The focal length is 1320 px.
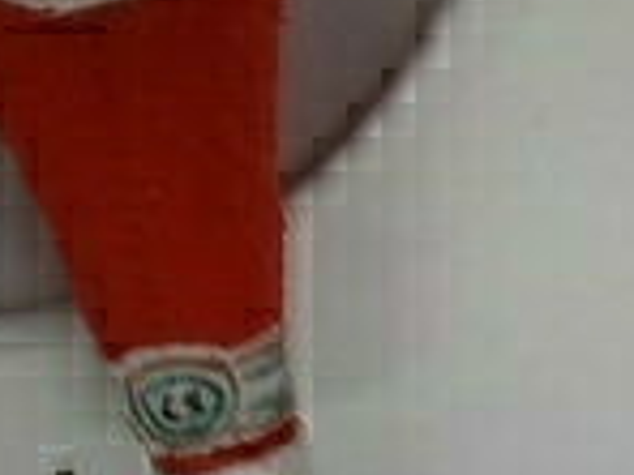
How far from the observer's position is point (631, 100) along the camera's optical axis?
308mm

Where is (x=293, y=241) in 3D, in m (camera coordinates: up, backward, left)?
(-0.001, -0.297, 0.006)

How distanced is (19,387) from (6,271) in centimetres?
2.6

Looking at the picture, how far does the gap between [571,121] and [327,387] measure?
0.082 meters

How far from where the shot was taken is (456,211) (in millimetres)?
296

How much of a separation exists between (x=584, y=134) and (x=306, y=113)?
64 millimetres

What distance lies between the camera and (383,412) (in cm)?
28.4

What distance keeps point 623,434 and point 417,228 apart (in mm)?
62

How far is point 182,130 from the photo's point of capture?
24.2 centimetres

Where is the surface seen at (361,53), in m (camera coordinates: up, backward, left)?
(0.040, -0.290, -0.009)

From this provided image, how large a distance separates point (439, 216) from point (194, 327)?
73mm

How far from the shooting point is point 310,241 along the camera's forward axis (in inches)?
11.67

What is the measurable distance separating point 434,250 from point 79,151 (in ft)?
0.293

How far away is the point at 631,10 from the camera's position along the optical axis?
0.312 m

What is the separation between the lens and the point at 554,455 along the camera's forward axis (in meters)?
0.287

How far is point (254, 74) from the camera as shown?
0.248 m

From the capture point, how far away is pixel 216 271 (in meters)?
0.245

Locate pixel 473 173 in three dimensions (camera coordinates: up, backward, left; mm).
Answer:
(14, -299, -34)
